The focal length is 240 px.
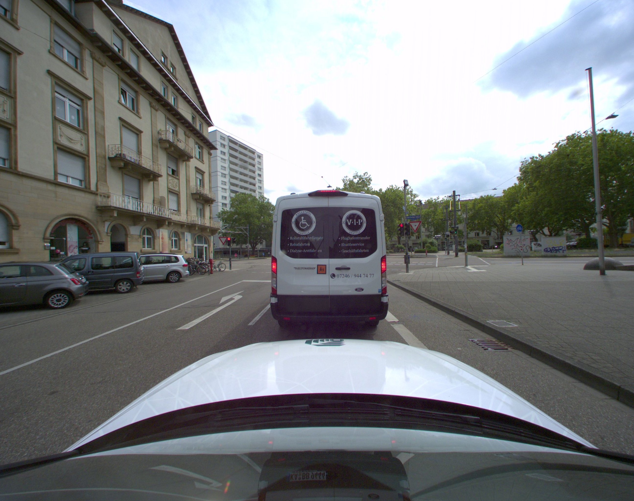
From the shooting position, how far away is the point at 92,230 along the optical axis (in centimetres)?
1517

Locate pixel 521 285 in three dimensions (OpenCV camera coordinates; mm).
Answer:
(6564, 1174, 7796)

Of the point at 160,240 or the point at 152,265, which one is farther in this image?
the point at 160,240

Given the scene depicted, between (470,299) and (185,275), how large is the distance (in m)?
14.1

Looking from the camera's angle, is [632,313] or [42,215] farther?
[42,215]

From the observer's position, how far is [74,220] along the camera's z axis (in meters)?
14.0

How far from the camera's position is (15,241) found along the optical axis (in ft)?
36.8

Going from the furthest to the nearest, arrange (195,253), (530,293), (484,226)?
1. (484,226)
2. (195,253)
3. (530,293)

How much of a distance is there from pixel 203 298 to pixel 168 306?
49.1 inches

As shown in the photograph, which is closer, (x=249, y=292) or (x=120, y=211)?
(x=249, y=292)

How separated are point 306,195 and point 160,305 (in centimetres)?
669

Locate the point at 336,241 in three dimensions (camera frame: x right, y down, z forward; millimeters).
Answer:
(252, -132, 3938)

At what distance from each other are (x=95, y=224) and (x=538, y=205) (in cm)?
6397

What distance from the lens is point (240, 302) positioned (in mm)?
7446

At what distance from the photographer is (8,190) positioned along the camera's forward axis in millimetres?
11043

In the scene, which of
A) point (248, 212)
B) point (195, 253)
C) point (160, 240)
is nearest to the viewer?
point (160, 240)

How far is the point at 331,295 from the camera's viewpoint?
3.81 meters

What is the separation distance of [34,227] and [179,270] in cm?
697

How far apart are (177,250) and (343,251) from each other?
25039mm

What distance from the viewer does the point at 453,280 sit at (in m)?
9.54

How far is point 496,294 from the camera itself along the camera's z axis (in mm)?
6619

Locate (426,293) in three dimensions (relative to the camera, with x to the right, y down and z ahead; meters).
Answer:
(3.31, 1.37, 7.45)

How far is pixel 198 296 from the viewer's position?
9051 millimetres
